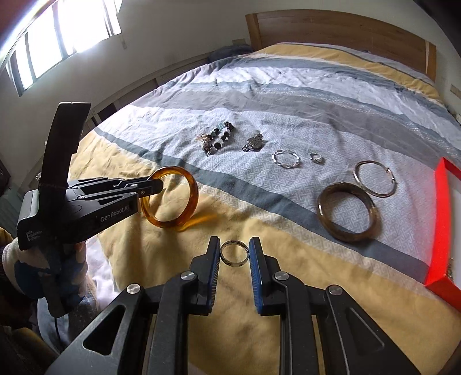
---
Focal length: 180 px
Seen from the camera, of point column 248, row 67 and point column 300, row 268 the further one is point column 248, row 67.
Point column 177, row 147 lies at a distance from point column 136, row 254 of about 205 mm.
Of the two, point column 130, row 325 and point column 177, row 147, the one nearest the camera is point column 130, row 325.
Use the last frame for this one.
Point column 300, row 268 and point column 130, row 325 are 142 mm apart.
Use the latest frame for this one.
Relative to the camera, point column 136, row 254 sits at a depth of 178 mm.
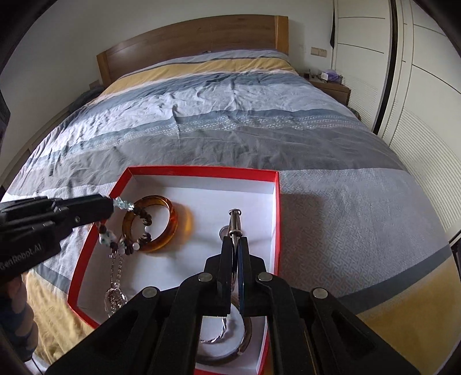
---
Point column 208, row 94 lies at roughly 548 mm from the camera.
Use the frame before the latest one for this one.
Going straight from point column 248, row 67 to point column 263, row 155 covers 840 mm.
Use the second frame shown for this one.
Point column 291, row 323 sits 49 mm from the camera.
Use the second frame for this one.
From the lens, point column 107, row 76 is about 1157 mm away.
